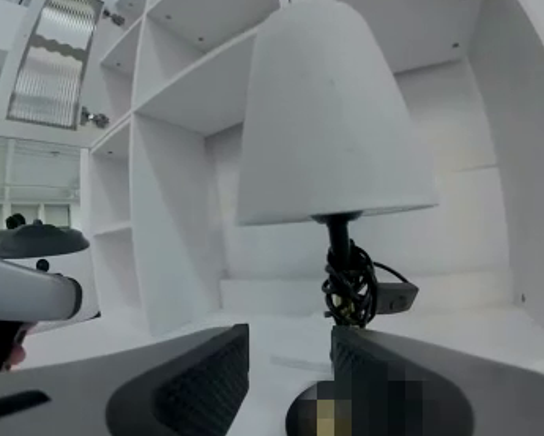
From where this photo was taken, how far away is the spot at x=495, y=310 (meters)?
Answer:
0.323
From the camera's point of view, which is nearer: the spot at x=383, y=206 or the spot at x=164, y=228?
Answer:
spot at x=383, y=206
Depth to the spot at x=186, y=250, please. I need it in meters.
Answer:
0.591
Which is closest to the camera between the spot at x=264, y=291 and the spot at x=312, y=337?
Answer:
spot at x=312, y=337
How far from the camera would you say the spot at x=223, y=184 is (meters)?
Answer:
0.690
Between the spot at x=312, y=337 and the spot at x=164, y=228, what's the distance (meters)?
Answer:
0.406
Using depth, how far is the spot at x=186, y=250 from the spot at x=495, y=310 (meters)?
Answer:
0.694
